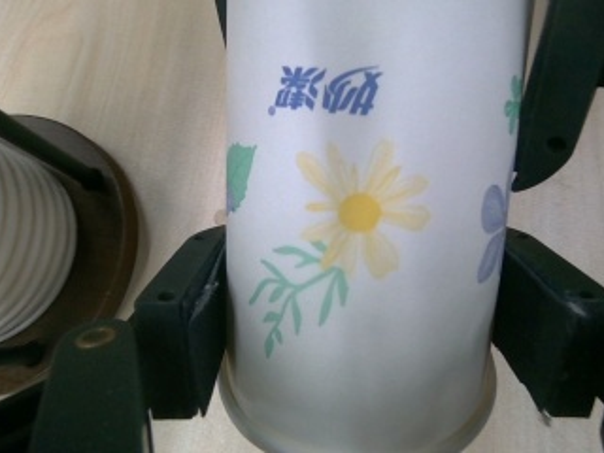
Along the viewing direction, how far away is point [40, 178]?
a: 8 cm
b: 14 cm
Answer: b: 14 cm
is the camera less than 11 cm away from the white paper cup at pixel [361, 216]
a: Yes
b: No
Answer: a: Yes
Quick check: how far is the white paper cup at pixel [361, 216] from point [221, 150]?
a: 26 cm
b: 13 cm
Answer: b: 13 cm
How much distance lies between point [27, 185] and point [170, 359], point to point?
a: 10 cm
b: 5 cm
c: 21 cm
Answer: a: 10 cm
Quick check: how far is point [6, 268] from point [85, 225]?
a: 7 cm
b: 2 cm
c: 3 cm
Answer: c: 3 cm
